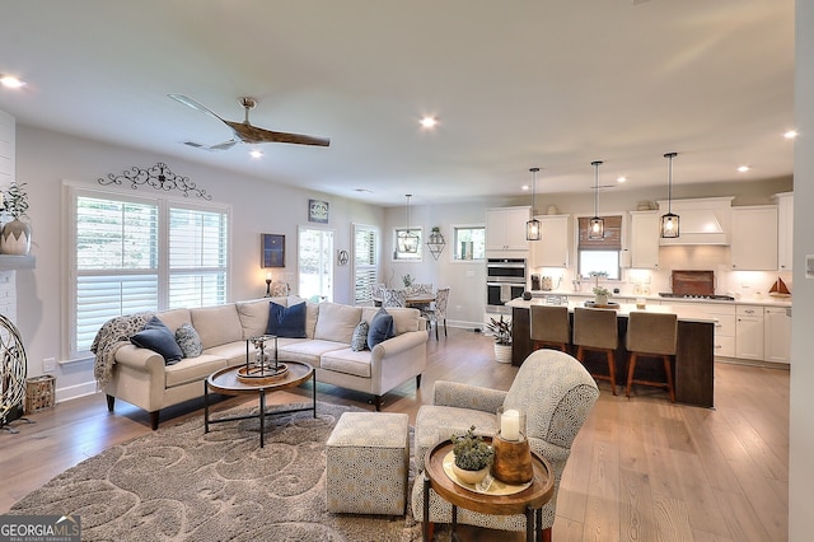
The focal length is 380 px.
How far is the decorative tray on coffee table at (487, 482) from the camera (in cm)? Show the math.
Edges: (443, 459), (527, 489)
Real size: about 36.1 cm
Size in pixels = sqrt((527 - 443)^2 + (489 - 459)^2) = 89 px
Depth = focal length * real size / size in pixels = 380 * 36.1 / 89 = 154.1 cm
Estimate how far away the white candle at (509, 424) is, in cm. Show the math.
Edges: (510, 409), (510, 440)
Real size: about 13.0 cm
Size in pixels = 440 - 409 = 31 px
Depth = focal length * real size / size in pixels = 380 * 13.0 / 31 = 159.4 cm
